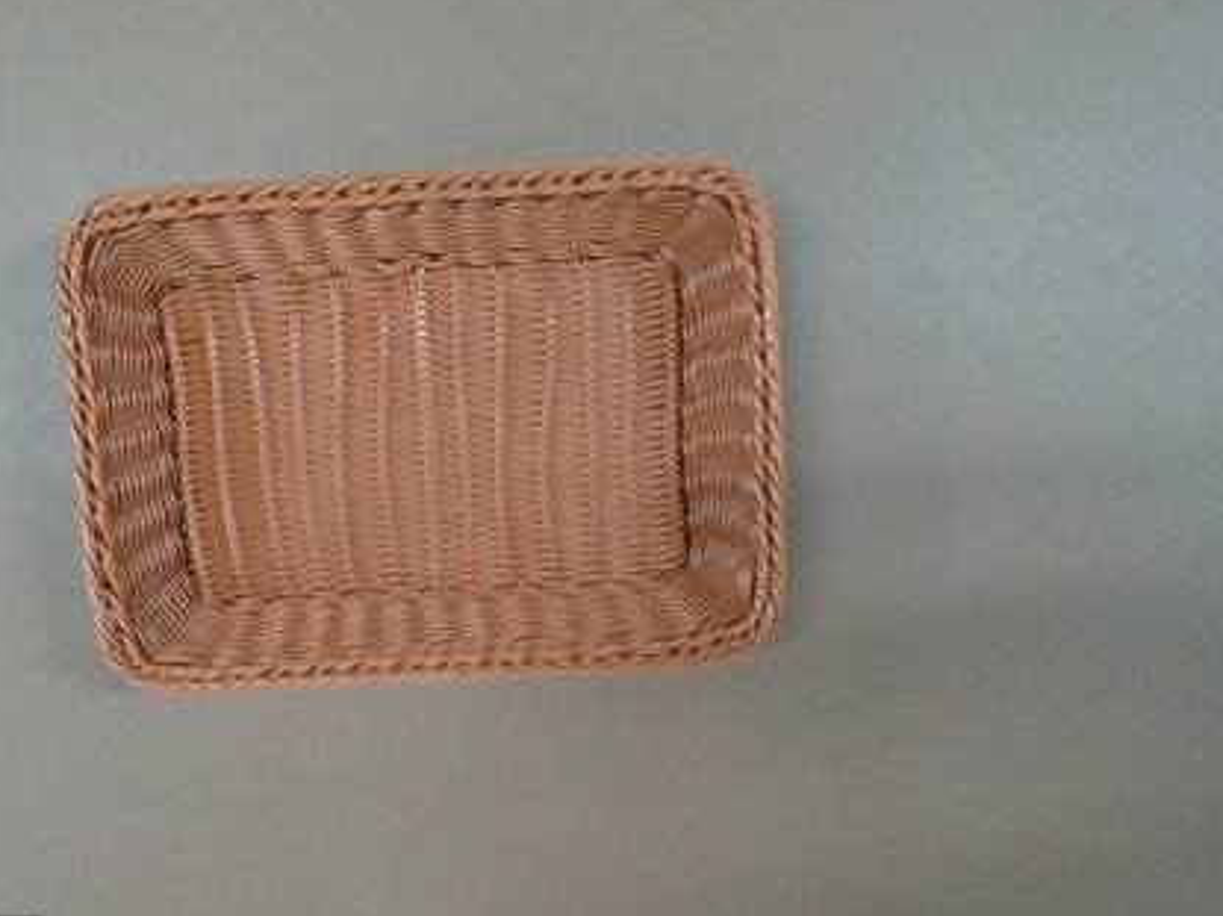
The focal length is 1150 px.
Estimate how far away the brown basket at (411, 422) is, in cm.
56.2
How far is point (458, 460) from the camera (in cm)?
61.7
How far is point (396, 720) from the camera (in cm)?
64.4
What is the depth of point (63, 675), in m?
0.641
